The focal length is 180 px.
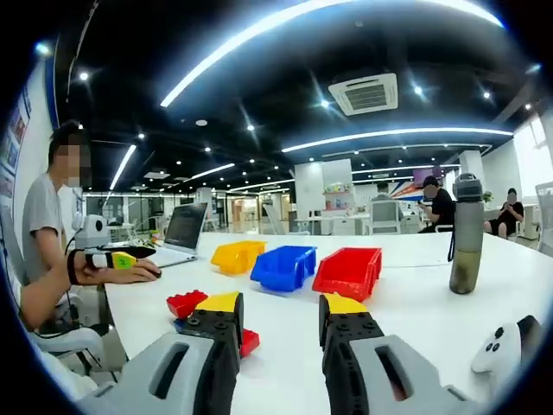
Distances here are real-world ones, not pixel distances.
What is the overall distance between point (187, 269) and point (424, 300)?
2.263 feet

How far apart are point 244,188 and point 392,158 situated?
4.67 m

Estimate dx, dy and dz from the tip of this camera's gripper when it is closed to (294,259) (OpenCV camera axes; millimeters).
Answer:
(29, 95, 400)

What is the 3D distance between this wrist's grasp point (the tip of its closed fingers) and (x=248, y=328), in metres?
0.20

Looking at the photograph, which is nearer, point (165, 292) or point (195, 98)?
point (165, 292)

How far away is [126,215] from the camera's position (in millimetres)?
4076

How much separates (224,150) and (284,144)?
1483mm

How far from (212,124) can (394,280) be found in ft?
12.06

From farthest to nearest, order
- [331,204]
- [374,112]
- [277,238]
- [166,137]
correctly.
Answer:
[331,204], [166,137], [374,112], [277,238]

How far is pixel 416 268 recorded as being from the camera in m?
0.40

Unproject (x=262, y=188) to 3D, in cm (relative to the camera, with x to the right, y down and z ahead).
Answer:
(-50.7, -58.2, 493.5)

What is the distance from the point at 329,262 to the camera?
384mm

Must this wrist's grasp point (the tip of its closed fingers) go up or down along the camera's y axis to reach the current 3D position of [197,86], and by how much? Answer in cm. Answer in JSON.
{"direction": "up", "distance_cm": 183.9}

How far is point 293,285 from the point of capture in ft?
1.22

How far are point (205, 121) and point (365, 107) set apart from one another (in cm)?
282.6

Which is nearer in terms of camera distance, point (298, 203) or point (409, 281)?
point (409, 281)

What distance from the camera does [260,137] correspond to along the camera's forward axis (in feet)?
12.57

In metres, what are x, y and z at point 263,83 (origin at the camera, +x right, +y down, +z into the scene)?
(-0.241, -1.799, 2.142)

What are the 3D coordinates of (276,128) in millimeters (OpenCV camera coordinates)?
(-98, -1670, 3494)

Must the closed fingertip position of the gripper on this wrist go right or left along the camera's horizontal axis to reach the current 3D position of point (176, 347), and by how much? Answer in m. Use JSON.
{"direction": "left", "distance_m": 0.050}

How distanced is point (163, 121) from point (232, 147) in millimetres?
1876

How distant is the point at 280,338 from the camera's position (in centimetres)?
22.1

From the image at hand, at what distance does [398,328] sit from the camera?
18.7 centimetres

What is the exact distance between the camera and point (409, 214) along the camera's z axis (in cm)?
253.3

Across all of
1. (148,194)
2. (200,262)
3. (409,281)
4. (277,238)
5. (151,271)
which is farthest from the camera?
(148,194)

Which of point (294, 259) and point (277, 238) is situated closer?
point (294, 259)

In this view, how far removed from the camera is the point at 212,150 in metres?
4.01
